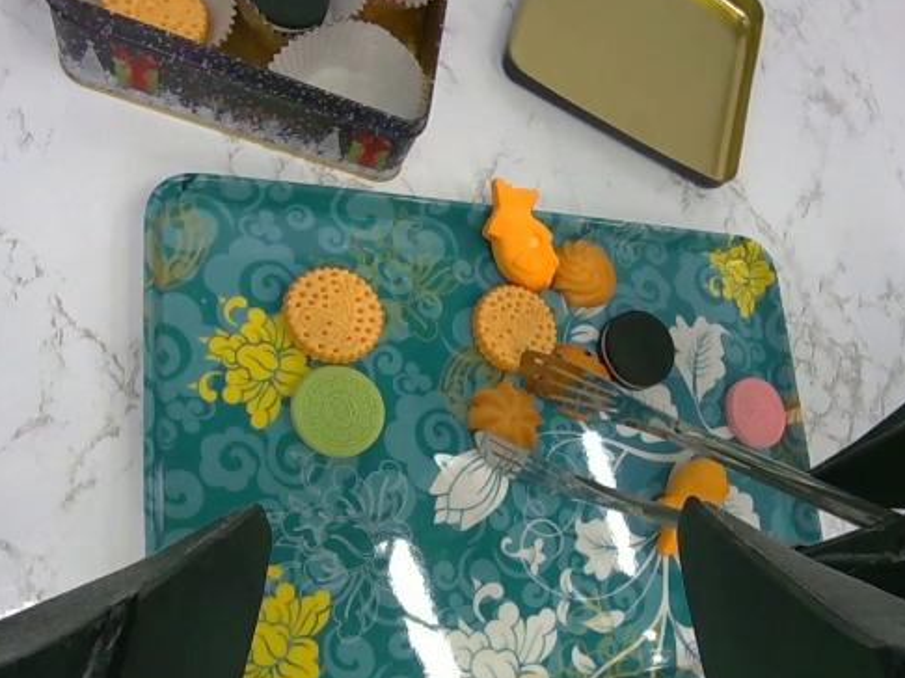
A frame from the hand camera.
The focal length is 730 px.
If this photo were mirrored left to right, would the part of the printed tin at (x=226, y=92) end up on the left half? no
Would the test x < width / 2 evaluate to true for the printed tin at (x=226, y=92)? yes
